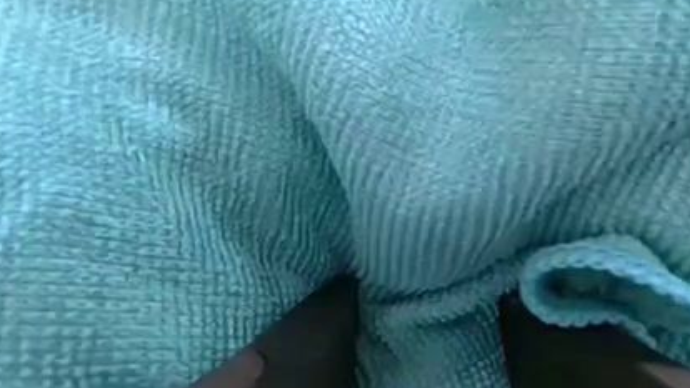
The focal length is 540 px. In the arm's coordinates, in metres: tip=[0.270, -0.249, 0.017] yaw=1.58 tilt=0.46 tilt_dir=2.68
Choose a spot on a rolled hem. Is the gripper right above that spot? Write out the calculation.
Rolled hem: at (607, 268)
Spot straight below the gripper: (439, 295)
Offset right in the image ~ 0.011 m
Offset up in the image ~ 0.008 m
Image right, in the arm's axes = (cos(yaw), sin(yaw)) = (cos(1.58), sin(1.58)) = (-0.009, 1.000)
Image up, in the arm's axes = (-sin(yaw), cos(yaw)) = (-1.000, -0.009)
Move = offset right * image right + offset up * image up = 0.011 * (-0.009, 1.000) + 0.008 * (-1.000, -0.009) = (-0.008, 0.011) m
New position = tip + move = (0.270, -0.249) + (-0.008, 0.011) = (0.262, -0.238) m
Distance to move = sqrt((-0.008)**2 + 0.011**2) = 0.014 m
Lined up (within 0.02 m)? 0.014 < 0.02, so yes
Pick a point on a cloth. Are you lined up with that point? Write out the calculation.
Cloth: at (429, 283)
Spot straight below the gripper: (439, 295)
Offset right in the image ~ -0.007 m
Offset up in the image ~ 0.004 m
Image right, in the arm's axes = (cos(yaw), sin(yaw)) = (cos(1.58), sin(1.58)) = (-0.009, 1.000)
Image up, in the arm's axes = (-sin(yaw), cos(yaw)) = (-1.000, -0.009)
Move = offset right * image right + offset up * image up = -0.007 * (-0.009, 1.000) + 0.004 * (-1.000, -0.009) = (-0.004, -0.007) m
New position = tip + move = (0.270, -0.249) + (-0.004, -0.007) = (0.266, -0.256) m
Distance to move = sqrt((-0.004)**2 + (-0.007)**2) = 0.008 m
Lined up (within 0.02 m)? 0.008 < 0.02, so yes
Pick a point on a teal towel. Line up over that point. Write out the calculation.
Teal towel: at (405, 107)
Spot straight below the gripper: (439, 295)
Offset right in the image ~ -0.015 m
Offset up in the image ~ 0.031 m
Image right, in the arm's axes = (cos(yaw), sin(yaw)) = (cos(1.58), sin(1.58)) = (-0.009, 1.000)
Image up, in the arm's axes = (-sin(yaw), cos(yaw)) = (-1.000, -0.009)
Move = offset right * image right + offset up * image up = -0.015 * (-0.009, 1.000) + 0.031 * (-1.000, -0.009) = (-0.031, -0.015) m
New position = tip + move = (0.270, -0.249) + (-0.031, -0.015) = (0.239, -0.264) m
Distance to move = sqrt((-0.031)**2 + (-0.015)**2) = 0.034 m
Already lined up (within 0.02 m)? 0.034 >= 0.02, so no
